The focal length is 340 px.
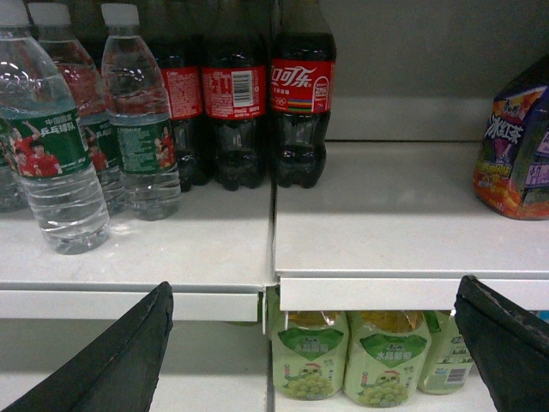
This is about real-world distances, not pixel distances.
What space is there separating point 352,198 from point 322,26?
8.41 inches

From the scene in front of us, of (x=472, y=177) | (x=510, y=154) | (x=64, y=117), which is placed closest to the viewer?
(x=64, y=117)

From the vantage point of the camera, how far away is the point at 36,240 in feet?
1.217

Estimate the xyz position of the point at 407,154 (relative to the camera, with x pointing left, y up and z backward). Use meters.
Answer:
(-0.212, 0.103, -0.574)

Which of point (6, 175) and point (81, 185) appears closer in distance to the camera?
point (81, 185)

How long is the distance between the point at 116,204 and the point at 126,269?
0.367 feet

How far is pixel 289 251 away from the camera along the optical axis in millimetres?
344

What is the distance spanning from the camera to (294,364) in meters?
0.443

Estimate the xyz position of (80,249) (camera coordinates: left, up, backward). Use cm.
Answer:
(20.6, -3.4, -35.1)

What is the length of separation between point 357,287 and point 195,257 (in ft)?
0.540

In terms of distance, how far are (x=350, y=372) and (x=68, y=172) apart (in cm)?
39.5

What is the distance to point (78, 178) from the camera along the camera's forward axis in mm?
319

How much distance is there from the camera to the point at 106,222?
0.368 m

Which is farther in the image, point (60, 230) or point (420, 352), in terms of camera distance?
point (420, 352)

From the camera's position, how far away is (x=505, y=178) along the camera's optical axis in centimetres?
38.7

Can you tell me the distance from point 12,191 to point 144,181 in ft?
0.566

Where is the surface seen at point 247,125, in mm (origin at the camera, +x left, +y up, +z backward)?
(41, 113, -425)

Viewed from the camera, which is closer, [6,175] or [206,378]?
[6,175]

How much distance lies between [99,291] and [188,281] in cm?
8.2

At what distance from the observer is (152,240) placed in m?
0.377

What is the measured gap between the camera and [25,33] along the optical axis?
273mm

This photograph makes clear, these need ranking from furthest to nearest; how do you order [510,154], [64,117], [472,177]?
[472,177], [510,154], [64,117]

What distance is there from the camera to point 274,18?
0.463 metres
